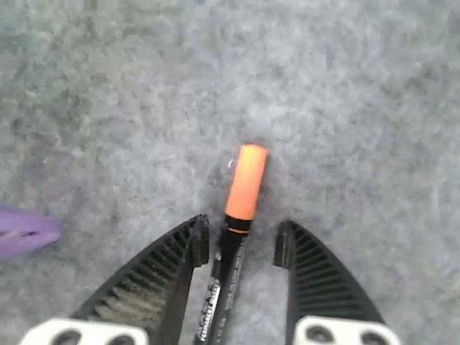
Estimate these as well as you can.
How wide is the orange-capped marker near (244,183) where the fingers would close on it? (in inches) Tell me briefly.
The estimated width of the orange-capped marker near (244,183) is 0.4 in.
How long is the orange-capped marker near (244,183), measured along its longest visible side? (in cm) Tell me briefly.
The length of the orange-capped marker near (244,183) is about 2.7 cm.
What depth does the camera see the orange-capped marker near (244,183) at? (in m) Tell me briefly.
The orange-capped marker near (244,183) has a depth from the camera of 0.114 m.
